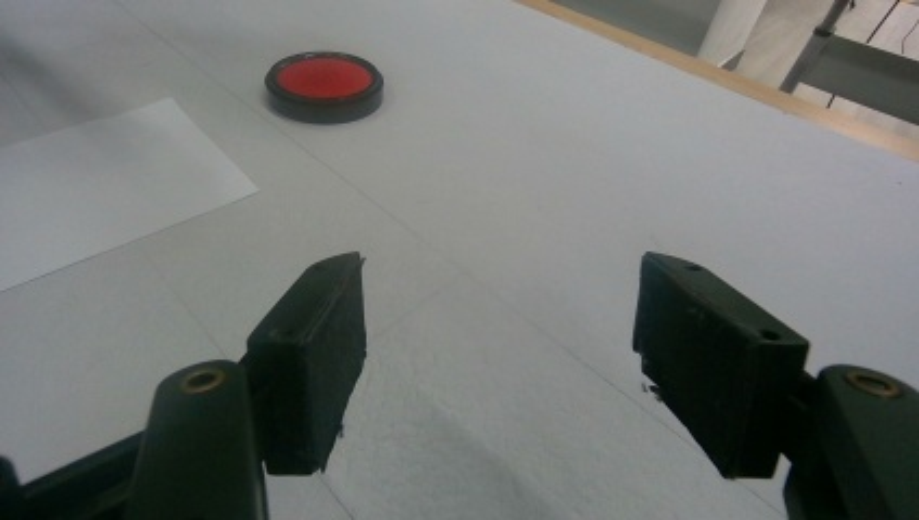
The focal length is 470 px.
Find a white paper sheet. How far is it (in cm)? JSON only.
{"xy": [126, 174], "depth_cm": 22.1}
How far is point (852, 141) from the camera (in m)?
0.317
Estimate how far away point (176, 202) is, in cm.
21.1
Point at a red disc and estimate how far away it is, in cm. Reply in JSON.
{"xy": [319, 79], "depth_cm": 28.0}
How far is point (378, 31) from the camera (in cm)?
36.7
